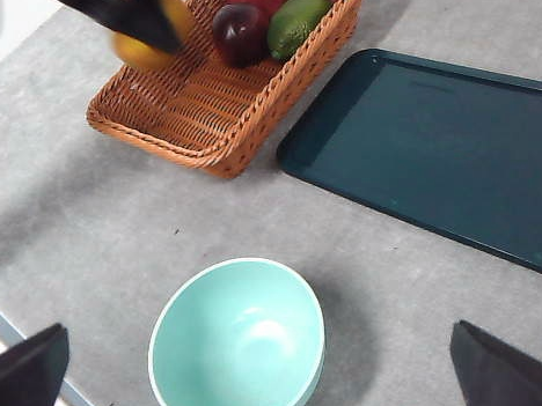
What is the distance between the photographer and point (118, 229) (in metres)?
0.497

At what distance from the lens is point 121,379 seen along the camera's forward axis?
40.5cm

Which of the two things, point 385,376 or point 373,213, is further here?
point 373,213

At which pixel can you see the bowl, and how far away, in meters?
[235, 349], 0.383 meters

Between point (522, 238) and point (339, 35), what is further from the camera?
point (339, 35)

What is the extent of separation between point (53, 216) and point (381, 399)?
372 mm

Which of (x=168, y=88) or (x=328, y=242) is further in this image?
(x=168, y=88)

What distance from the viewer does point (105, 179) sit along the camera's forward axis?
544 mm

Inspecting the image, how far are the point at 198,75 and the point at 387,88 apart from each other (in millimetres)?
212

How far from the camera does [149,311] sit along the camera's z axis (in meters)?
0.433

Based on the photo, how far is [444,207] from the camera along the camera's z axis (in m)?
0.400

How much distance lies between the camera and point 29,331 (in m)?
0.458

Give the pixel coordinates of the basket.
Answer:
(226,87)

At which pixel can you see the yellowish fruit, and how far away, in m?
(143, 52), 0.463 m

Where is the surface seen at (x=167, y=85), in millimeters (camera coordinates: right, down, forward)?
(-112, -128, 565)

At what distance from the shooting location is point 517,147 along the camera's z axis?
412 mm

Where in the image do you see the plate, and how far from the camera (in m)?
(459,156), 0.424 m

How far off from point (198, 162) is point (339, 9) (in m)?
0.195

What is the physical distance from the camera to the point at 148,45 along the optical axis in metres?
0.442

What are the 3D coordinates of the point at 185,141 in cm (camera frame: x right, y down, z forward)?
(-8.6, -6.2, 52.5)

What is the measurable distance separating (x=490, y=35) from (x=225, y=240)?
310 mm
